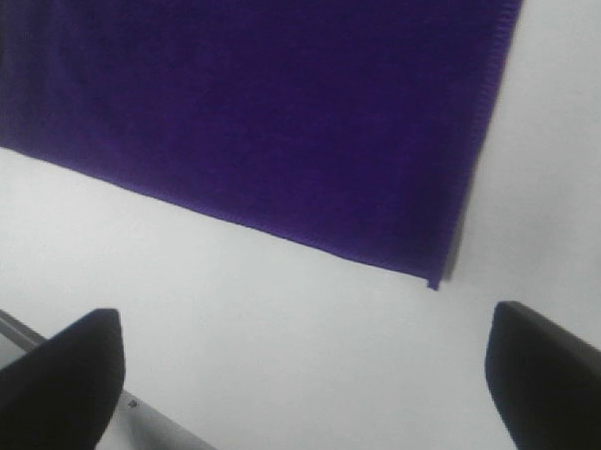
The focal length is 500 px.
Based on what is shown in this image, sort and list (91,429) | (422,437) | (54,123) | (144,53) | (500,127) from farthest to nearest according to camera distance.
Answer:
(54,123), (144,53), (422,437), (500,127), (91,429)

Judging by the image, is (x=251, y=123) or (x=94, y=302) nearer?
(x=251, y=123)

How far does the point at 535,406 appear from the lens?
0.331 ft

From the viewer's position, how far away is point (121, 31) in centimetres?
25.8

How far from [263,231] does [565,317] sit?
133 millimetres

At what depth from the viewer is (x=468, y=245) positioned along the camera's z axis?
19.7 centimetres

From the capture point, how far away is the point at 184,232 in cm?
26.7

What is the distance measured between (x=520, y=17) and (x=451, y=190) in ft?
0.213

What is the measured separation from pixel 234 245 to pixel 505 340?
0.162 metres

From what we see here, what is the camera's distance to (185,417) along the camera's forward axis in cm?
29.7

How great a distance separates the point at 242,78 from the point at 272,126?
0.027 meters

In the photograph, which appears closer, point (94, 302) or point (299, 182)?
point (299, 182)

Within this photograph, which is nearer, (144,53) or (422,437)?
(422,437)

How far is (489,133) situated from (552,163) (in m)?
0.024

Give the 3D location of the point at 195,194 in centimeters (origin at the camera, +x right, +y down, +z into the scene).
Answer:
(-5.5, -1.6, 25.8)

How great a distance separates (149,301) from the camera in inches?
11.46

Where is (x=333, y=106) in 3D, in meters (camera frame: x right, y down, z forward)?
(0.014, -0.051, 0.211)

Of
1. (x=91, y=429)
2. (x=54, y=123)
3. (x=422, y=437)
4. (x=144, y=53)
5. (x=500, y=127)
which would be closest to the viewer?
(x=91, y=429)

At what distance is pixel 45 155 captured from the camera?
0.310 metres

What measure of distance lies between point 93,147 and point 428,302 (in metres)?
0.204

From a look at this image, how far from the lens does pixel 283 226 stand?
0.236 m

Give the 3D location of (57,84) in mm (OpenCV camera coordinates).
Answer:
(-140, -81, 290)

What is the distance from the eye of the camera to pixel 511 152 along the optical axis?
0.599ft
